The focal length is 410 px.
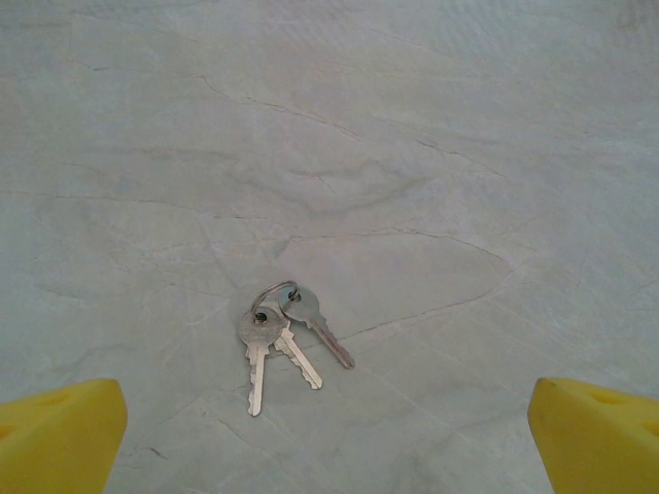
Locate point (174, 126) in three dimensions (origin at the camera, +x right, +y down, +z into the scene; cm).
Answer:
(-8.2, -6.7, 22.1)

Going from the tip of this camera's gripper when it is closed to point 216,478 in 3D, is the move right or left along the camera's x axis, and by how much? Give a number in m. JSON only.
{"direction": "left", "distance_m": 0.034}

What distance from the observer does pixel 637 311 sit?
168 mm

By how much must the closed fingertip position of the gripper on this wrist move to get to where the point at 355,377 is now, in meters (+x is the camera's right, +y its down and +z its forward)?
(0.011, 0.012, 0.054)

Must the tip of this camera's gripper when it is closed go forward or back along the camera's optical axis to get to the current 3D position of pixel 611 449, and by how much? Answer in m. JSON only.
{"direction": "back", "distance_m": 0.024}

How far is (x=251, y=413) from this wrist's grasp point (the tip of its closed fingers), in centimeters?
5.5

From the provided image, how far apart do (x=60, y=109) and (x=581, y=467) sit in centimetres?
27.6

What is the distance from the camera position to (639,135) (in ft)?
0.776

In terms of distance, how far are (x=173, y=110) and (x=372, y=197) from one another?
0.412 ft

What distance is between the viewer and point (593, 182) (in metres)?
0.211

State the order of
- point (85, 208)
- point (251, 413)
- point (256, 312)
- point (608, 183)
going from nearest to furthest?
point (251, 413)
point (256, 312)
point (85, 208)
point (608, 183)

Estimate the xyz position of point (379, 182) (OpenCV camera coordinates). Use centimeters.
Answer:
(2.8, -3.3, 20.4)

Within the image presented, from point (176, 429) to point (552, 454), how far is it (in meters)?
0.110

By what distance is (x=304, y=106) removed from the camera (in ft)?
0.775

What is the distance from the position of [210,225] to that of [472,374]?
125 millimetres

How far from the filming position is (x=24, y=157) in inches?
7.96

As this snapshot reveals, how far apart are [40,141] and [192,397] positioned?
165mm

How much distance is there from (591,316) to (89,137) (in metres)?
0.256

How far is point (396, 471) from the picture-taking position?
5.09 inches

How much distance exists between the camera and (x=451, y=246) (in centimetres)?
18.3

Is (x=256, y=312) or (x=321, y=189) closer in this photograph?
(x=256, y=312)

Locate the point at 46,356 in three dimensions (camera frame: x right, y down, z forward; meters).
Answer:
(-0.100, 0.039, 0.145)

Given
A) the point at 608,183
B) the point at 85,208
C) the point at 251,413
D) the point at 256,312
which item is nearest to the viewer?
the point at 251,413

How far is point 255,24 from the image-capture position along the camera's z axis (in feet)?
0.950

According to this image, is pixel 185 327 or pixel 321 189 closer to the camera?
pixel 185 327

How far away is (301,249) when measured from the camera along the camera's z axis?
0.177 metres

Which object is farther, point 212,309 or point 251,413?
point 212,309
